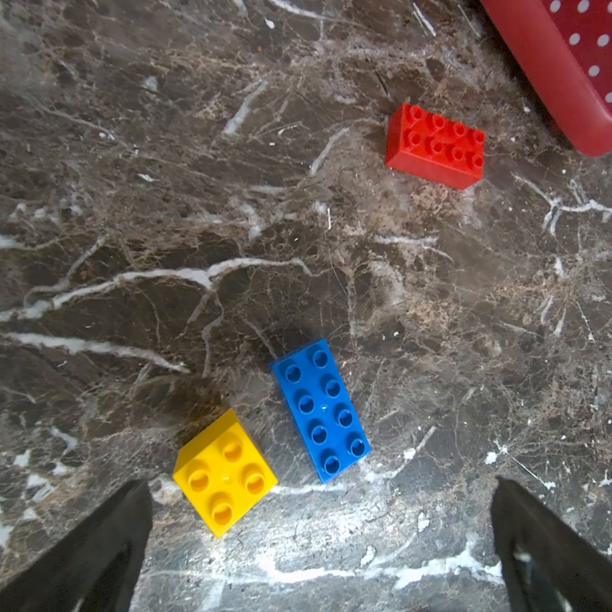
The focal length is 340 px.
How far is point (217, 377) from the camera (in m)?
0.184
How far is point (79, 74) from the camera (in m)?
0.176
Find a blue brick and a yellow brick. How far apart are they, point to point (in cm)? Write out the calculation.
Blue brick: pixel (306, 371), depth ≈ 17.9 cm
Yellow brick: pixel (224, 477), depth ≈ 14.3 cm
Offset across the image ≈ 4.8 cm
Depth offset = 17.9 - 14.3 = 3.6 cm
Straight-line distance = √(offset across the image² + depth offset²) = √(4.8² + 3.6²) = 6.0 cm
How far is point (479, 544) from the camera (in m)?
0.223
